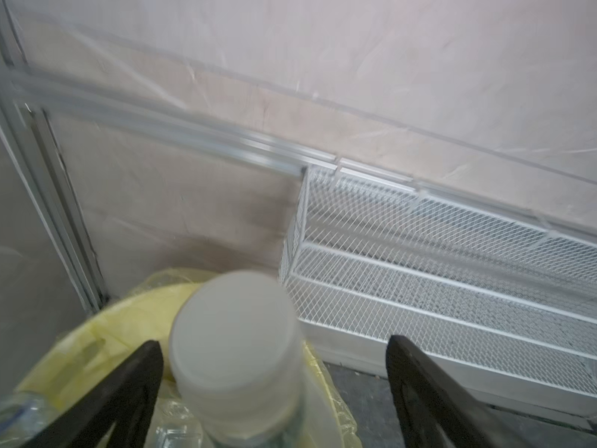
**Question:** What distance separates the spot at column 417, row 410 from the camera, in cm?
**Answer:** Estimated at 8.7 cm.

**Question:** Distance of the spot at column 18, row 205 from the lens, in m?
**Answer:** 0.310 m from the camera.

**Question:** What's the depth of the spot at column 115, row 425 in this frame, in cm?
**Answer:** 7.4 cm, roughly.

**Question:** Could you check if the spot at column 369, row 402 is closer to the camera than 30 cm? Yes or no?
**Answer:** No.

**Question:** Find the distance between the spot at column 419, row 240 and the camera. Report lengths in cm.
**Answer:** Around 35.5 cm.

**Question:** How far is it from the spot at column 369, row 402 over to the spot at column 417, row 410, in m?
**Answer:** Somewhere around 0.548 m.

